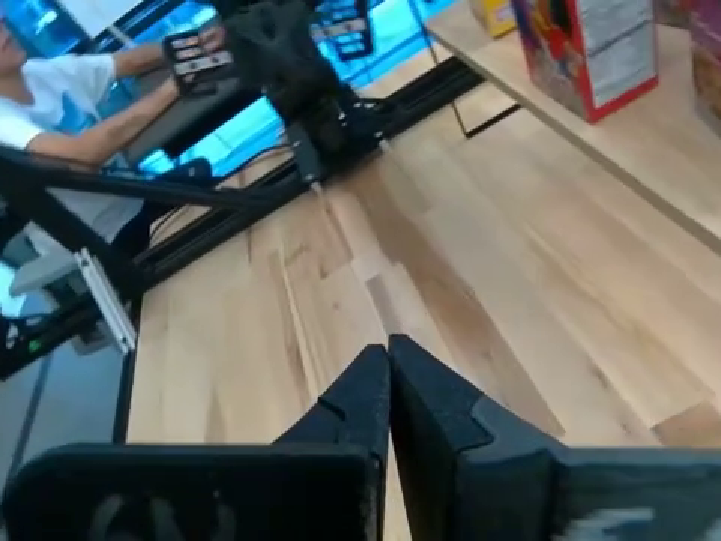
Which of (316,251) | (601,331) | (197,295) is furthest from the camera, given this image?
(197,295)

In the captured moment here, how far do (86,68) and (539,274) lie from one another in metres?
1.365

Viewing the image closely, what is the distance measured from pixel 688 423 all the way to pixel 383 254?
30.7cm

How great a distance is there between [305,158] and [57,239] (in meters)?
0.351

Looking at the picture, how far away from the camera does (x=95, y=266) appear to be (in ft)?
2.128

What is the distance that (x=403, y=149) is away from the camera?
641 millimetres

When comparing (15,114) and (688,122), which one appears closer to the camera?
(688,122)

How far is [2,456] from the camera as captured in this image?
82.06 inches

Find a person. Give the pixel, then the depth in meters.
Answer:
[17,105], 1.081 meters

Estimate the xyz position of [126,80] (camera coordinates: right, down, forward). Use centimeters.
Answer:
(-64.8, -52.7, 131.5)

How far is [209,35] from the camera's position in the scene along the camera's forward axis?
428 mm

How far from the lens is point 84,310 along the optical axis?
733mm

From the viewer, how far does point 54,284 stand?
1185 millimetres

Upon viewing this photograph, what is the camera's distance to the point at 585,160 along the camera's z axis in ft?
1.590

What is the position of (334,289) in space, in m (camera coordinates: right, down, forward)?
(-0.029, 0.020, 0.531)

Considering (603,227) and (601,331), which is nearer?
(601,331)

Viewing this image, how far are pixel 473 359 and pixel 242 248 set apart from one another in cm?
38.5

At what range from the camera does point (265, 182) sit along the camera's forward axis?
721 millimetres
